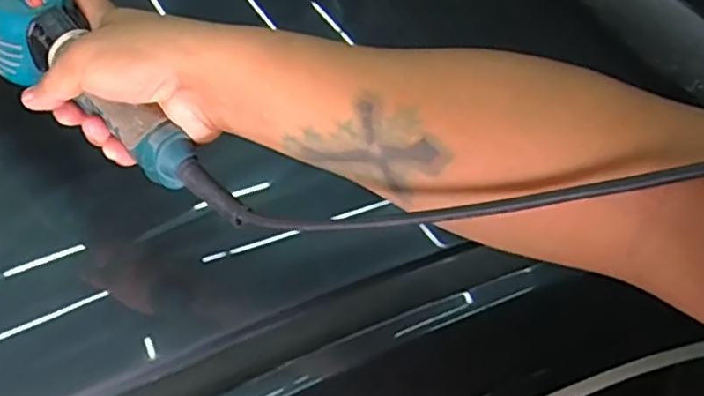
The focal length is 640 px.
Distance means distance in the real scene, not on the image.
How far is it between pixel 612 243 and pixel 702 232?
0.041 metres

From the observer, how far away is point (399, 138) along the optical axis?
1.047 feet

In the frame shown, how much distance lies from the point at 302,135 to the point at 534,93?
0.120 m

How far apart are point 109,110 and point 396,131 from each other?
0.579ft

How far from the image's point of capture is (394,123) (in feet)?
1.045

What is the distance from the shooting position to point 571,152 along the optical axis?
0.290 meters

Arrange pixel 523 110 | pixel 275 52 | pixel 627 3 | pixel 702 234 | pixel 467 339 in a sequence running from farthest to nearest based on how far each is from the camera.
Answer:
1. pixel 627 3
2. pixel 467 339
3. pixel 275 52
4. pixel 523 110
5. pixel 702 234

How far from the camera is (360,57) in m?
0.336

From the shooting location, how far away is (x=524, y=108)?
0.302 m

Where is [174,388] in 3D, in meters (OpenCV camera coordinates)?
(-0.120, 0.126, 0.436)

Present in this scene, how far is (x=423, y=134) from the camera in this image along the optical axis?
314 mm

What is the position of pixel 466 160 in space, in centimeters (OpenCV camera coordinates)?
(5.4, -1.9, 31.0)

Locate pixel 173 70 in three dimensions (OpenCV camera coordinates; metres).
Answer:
(-0.099, -0.071, 0.343)

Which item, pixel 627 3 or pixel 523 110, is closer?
pixel 523 110

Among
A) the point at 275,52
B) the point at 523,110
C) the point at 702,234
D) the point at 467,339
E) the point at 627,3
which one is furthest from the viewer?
the point at 627,3

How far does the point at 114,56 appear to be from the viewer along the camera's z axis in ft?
1.104

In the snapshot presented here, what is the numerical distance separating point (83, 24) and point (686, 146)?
1.172ft

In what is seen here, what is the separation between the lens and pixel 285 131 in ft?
1.137

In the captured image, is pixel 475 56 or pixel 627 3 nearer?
pixel 475 56

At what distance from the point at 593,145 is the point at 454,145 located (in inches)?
2.43

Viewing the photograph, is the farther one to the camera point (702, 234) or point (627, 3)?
point (627, 3)

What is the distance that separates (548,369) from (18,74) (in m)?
0.453

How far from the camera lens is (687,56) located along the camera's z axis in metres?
1.411
